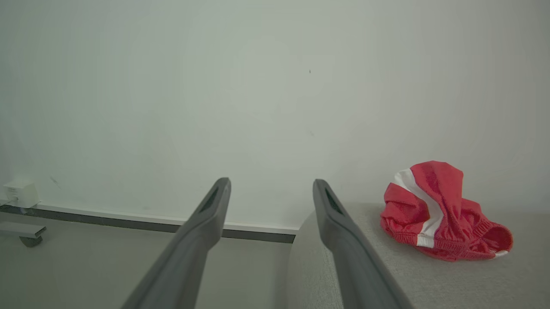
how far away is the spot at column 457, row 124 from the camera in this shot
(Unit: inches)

Somewhere near 23.1 in.

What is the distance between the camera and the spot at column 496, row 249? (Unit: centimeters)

Approximately 27.8 cm.

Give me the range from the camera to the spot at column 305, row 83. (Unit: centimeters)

57.0 cm.

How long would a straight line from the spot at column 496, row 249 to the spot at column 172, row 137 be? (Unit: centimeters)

~77.0 cm

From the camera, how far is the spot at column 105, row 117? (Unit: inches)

Somewhere near 25.0 in.

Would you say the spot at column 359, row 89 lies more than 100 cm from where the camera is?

No

